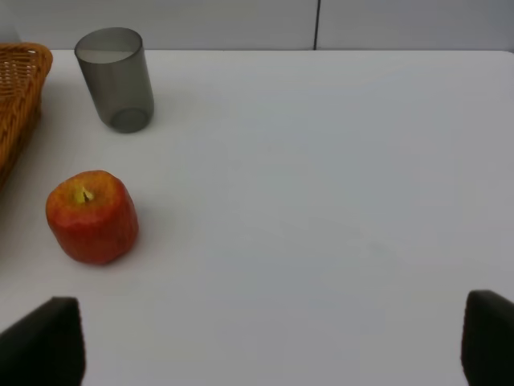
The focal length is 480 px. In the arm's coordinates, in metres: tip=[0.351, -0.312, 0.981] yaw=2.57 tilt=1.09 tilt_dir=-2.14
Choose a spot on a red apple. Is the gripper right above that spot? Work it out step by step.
Red apple: pixel (91, 219)
Where the gripper would land: below the picture
Offset right in the picture ≈ -0.137 m
Offset up in the picture ≈ 0.183 m
Picture right, in the arm's axes = (cos(yaw), sin(yaw)) = (cos(2.57), sin(2.57)) = (-0.841, 0.541)
Picture up, in the arm's axes = (-sin(yaw), cos(yaw)) = (-0.541, -0.841)
Move = offset right × picture right + offset up × picture up = -0.137 × (-0.841, 0.541) + 0.183 × (-0.541, -0.841) = (0.016, -0.228) m
New position = tip + move = (0.351, -0.312) + (0.016, -0.228) = (0.367, -0.540) m
Distance to move = √(0.016² + (-0.228)²) = 0.229 m
Lined up (within 0.02 m)? 0.229 ≥ 0.02, so no
